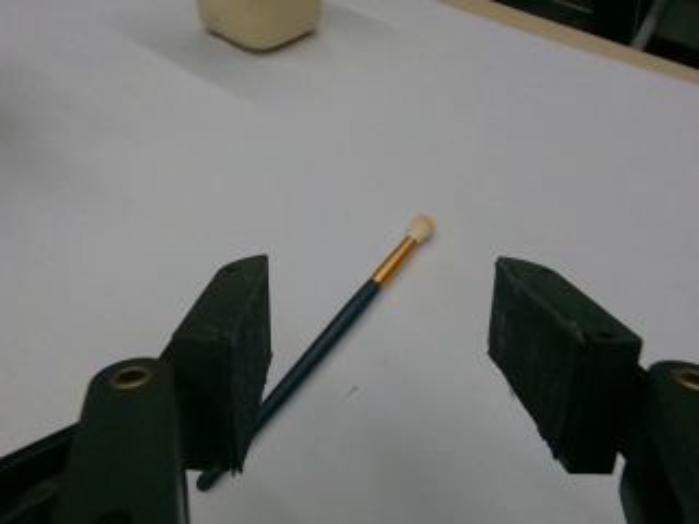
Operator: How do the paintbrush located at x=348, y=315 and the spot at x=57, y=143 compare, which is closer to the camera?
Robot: The paintbrush located at x=348, y=315.
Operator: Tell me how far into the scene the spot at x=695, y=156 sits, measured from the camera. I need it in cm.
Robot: 31.8 cm.
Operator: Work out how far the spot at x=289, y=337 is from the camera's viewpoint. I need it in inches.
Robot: 8.0 in.
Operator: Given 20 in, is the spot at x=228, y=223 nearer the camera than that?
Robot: Yes.
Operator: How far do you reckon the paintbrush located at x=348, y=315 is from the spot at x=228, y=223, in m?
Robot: 0.086 m.
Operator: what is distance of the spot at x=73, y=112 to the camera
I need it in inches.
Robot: 11.9 in.
